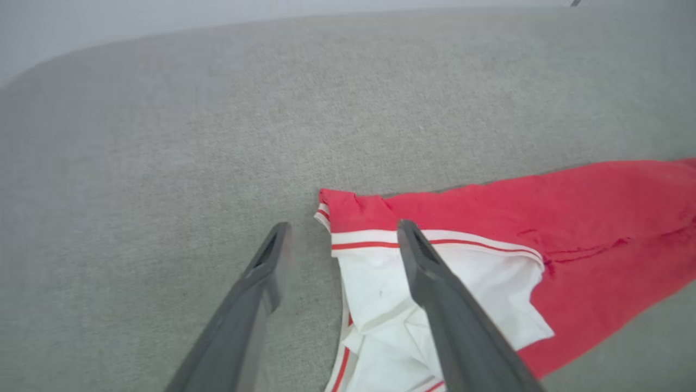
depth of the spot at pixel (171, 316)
Depth: 20.1 cm.

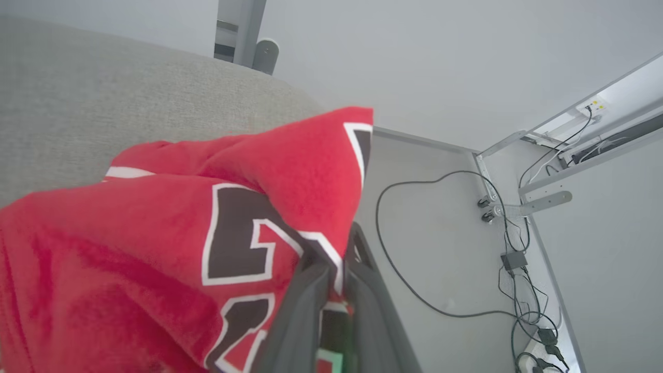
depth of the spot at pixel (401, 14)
Depth: 49.6 cm.

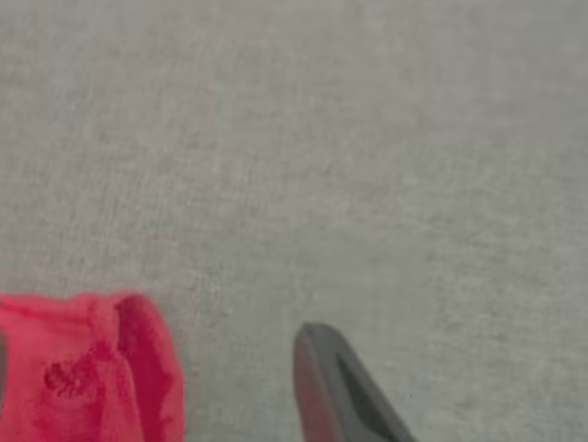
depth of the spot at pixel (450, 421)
Depth: 18.5 cm.

